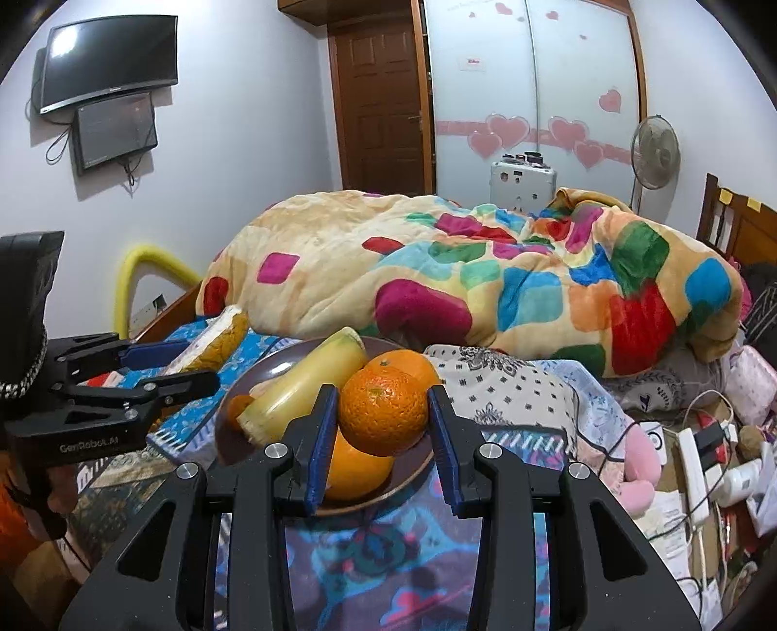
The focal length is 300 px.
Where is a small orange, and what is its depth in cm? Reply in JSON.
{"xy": [384, 415], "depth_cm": 9.6}
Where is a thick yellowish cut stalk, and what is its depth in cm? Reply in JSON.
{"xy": [341, 356], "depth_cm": 21.0}
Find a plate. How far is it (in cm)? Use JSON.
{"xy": [233, 445], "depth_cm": 20.4}
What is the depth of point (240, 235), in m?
0.72
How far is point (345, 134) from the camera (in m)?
2.30
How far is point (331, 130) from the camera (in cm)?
230.6
